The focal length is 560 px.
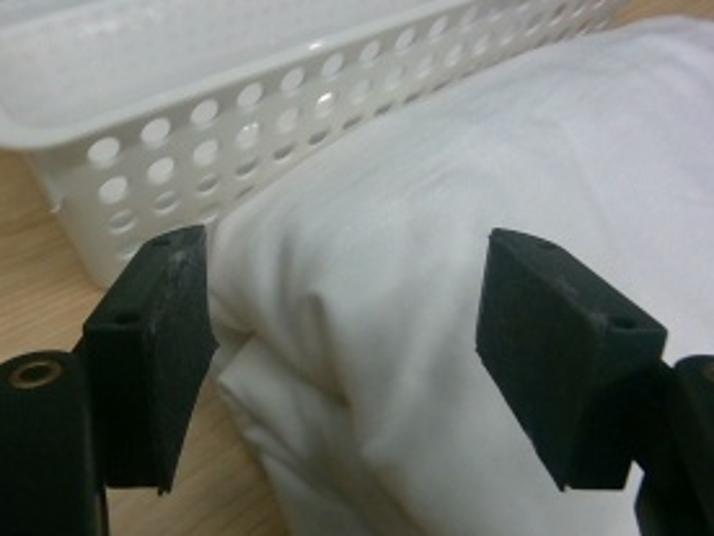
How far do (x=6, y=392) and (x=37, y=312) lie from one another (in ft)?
0.468

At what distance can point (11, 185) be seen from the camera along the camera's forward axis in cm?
21.2

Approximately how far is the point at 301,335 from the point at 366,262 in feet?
0.068

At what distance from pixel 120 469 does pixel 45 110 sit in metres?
0.218

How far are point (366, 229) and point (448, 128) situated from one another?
64 millimetres

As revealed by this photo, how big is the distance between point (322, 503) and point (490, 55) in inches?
7.32

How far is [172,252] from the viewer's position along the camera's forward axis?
0.276ft

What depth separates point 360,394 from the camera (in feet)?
0.345

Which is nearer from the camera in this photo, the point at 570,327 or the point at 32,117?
the point at 570,327

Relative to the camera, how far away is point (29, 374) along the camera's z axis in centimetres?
6.6

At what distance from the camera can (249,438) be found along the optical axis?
0.165 m

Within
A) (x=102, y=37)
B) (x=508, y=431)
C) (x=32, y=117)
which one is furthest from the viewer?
(x=102, y=37)

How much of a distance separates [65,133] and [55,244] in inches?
3.52

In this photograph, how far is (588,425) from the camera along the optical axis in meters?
0.077

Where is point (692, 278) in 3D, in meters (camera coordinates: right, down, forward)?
(0.090, 0.003, 0.162)

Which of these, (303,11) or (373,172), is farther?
(303,11)

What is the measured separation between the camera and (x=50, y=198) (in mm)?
143

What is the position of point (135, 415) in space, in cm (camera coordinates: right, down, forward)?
(-2.8, 1.9, 7.0)

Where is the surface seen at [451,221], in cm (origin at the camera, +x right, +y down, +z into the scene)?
(2.1, -1.1, 13.2)

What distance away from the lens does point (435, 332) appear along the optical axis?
0.359 feet

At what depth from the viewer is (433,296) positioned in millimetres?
115

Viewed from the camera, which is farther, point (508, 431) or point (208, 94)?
point (208, 94)

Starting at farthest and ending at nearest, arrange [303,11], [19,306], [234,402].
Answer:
[303,11] > [19,306] > [234,402]
